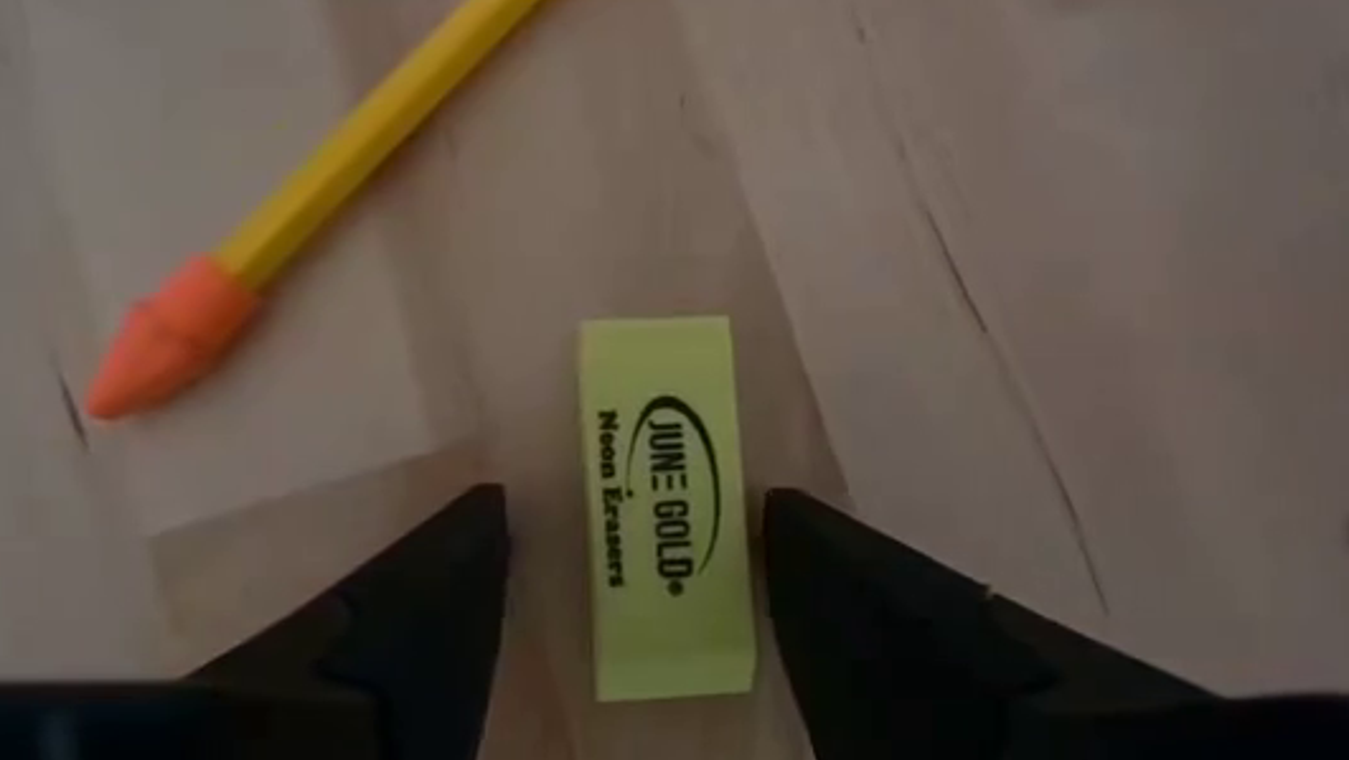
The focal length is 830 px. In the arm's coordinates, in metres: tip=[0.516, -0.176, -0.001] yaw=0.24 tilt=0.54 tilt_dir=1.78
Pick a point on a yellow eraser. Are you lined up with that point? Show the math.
Yellow eraser: pixel (661, 509)
Going straight down, the gripper lands at: (648, 534)
Gap right in the picture ~ 0.001 m
Gap up in the picture ~ 0.003 m
Picture right, in the arm's axes = (cos(yaw), sin(yaw)) = (cos(0.24), sin(0.24)) = (0.971, 0.238)
Picture up, in the arm's axes = (-sin(yaw), cos(yaw)) = (-0.238, 0.971)
Move = gap right * picture right + gap up * picture up = 0.001 * (0.971, 0.238) + 0.003 * (-0.238, 0.971) = (0.000, 0.003) m
Goal = tip + move = (0.516, -0.176) + (0.000, 0.003) = (0.516, -0.173) m
Length of the move = sqrt(0.000**2 + 0.003**2) = 0.003 m
Lined up (within 0.02 m)? 0.003 < 0.02, so yes
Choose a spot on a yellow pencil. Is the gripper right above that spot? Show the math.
Yellow pencil: pixel (389, 133)
Going straight down, the gripper lands at: (648, 534)
Gap right in the picture ~ -0.034 m
Gap up in the picture ~ 0.051 m
Picture right, in the arm's axes = (cos(yaw), sin(yaw)) = (cos(0.24), sin(0.24)) = (0.971, 0.238)
Picture up, in the arm's axes = (-sin(yaw), cos(yaw)) = (-0.238, 0.971)
Move = gap right * picture right + gap up * picture up = -0.034 * (0.971, 0.238) + 0.051 * (-0.238, 0.971) = (-0.045, 0.041) m
Goal = tip + move = (0.516, -0.176) + (-0.045, 0.041) = (0.471, -0.135) m
Length of the move = sqrt((-0.045)**2 + 0.041**2) = 0.061 m
Lined up (within 0.02 m)? 0.061 >= 0.02, so no
